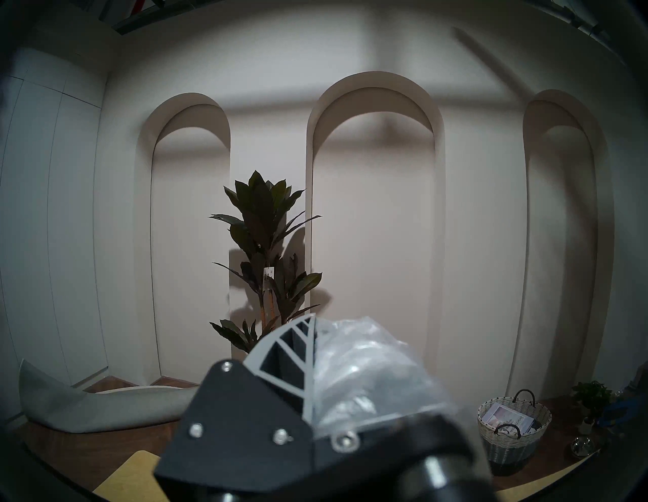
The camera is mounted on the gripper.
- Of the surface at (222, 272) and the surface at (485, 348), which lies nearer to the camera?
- Pretty sure it's the surface at (485, 348).
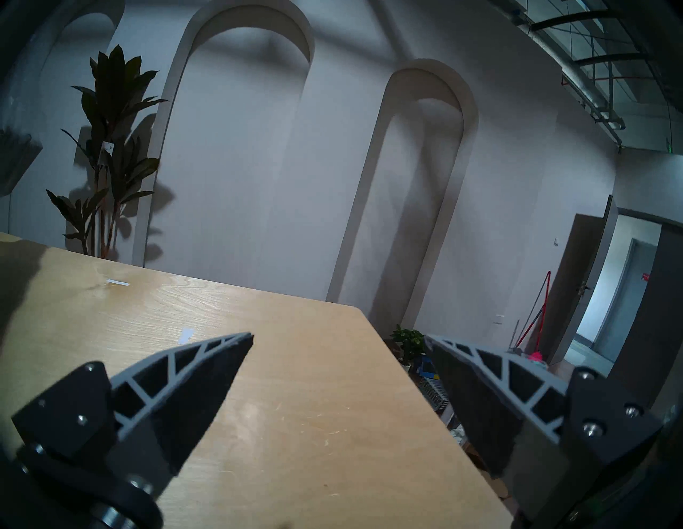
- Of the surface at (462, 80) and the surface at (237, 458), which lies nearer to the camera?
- Pretty sure it's the surface at (237, 458).
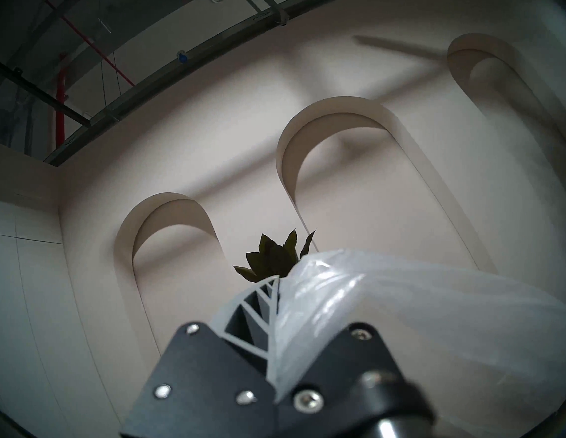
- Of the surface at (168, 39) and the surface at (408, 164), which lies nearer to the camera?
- Pretty sure it's the surface at (408, 164).
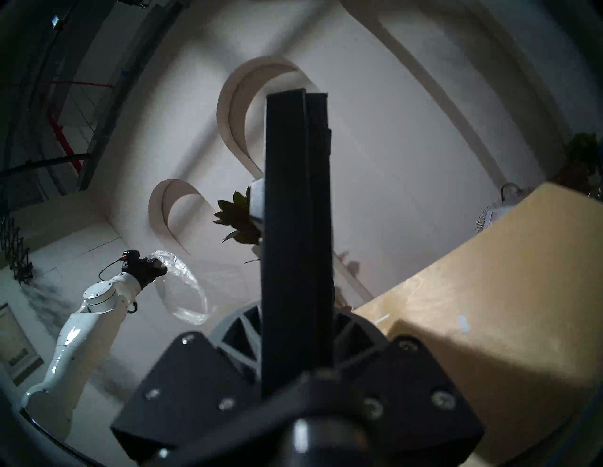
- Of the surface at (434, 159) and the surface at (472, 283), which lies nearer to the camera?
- Pretty sure it's the surface at (472, 283).
